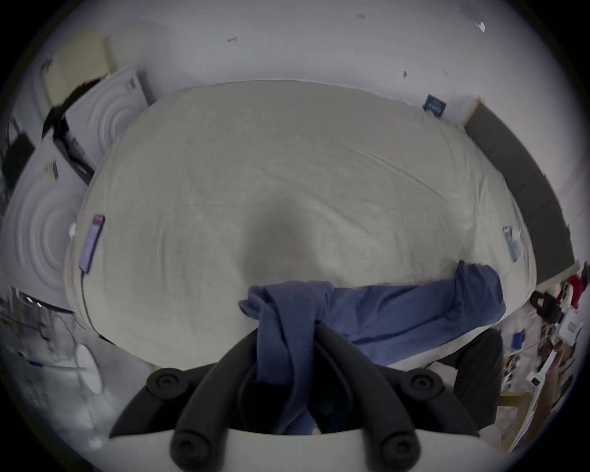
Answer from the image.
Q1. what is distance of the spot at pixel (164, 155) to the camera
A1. 37.6 cm

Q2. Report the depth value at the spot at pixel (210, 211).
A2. 31.1 cm

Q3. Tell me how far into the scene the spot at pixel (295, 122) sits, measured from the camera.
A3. 44.1 cm

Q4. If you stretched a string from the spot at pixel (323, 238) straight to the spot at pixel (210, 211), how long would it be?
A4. 21.9 cm

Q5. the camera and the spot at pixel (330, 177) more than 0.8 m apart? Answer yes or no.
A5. No

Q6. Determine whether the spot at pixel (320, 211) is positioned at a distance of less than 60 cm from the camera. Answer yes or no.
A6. Yes

